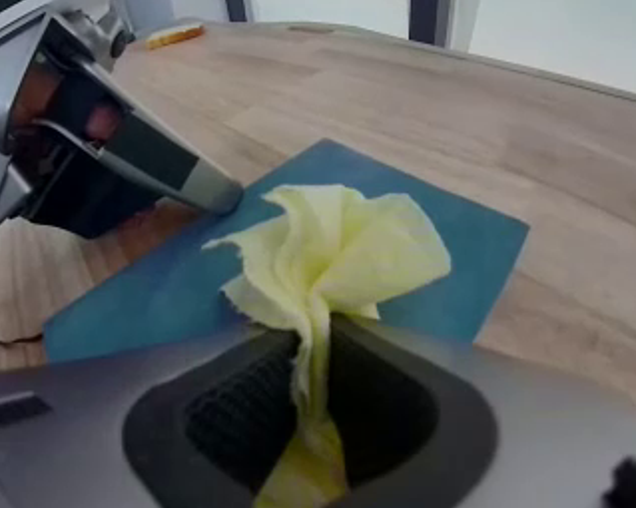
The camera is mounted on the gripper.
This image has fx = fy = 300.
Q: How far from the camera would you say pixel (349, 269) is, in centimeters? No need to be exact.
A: 11 centimeters
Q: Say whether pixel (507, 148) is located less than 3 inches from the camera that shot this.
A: no
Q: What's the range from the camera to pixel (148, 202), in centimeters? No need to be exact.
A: 18 centimeters
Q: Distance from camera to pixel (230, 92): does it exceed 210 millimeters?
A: yes
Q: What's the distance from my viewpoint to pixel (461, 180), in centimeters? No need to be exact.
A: 18 centimeters
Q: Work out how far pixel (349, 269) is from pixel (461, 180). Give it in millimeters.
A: 122 millimeters
